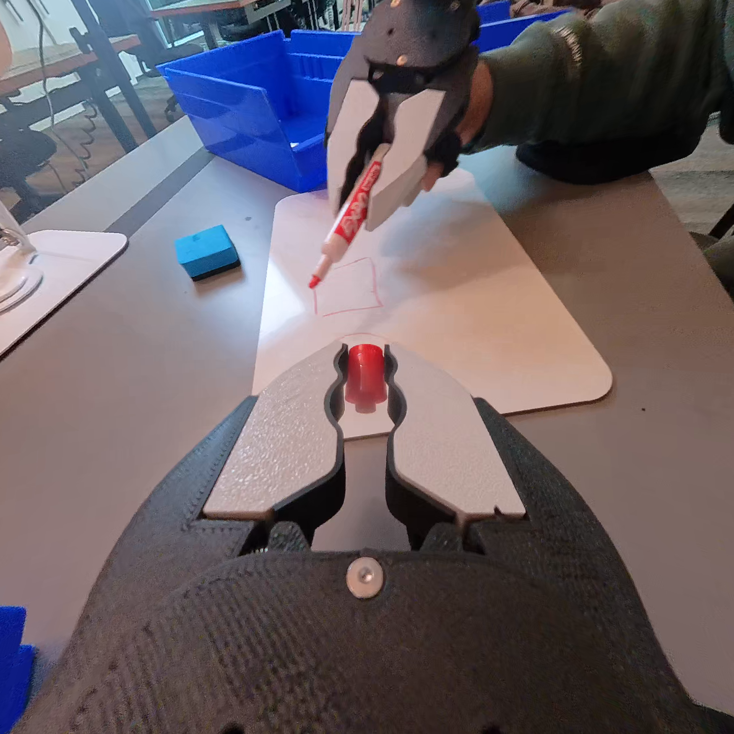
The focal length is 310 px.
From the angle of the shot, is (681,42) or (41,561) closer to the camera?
(41,561)

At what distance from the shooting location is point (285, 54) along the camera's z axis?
50.7cm

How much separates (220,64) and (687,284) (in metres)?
0.647

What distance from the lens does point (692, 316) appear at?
0.695 ft

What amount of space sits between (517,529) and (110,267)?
16.84 inches

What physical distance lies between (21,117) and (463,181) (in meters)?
2.019

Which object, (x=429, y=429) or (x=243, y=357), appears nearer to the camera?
(x=429, y=429)

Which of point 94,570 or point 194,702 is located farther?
point 94,570

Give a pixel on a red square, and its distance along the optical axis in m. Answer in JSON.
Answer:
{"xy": [347, 288], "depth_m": 0.268}

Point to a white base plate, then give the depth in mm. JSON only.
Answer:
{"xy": [59, 270], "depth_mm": 329}

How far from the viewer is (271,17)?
2823 millimetres

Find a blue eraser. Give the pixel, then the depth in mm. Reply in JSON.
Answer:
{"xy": [206, 252], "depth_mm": 288}

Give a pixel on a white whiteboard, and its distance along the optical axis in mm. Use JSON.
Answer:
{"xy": [457, 317], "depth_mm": 234}

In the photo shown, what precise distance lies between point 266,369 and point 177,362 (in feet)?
0.246

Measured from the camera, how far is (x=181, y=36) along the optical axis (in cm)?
334.5

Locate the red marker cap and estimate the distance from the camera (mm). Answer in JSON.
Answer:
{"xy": [365, 377], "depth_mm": 128}

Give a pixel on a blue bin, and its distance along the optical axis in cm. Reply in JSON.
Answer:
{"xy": [258, 107], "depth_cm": 31.5}

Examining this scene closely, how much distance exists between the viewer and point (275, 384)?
0.100m

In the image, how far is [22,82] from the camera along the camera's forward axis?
4.009 ft

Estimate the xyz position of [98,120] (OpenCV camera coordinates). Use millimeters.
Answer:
(-2833, -2603, 3253)

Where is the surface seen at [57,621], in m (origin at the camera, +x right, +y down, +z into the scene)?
(-0.150, 0.123, 0.149)

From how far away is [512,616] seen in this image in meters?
0.046

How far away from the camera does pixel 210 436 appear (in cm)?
8.1
